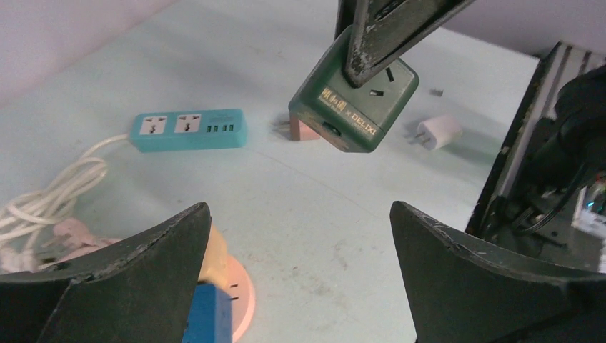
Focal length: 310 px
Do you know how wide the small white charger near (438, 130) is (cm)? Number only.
5.5
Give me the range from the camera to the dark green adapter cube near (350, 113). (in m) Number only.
0.176
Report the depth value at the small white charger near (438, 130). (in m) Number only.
0.427
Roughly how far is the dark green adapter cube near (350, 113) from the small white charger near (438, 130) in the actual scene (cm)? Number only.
29.9
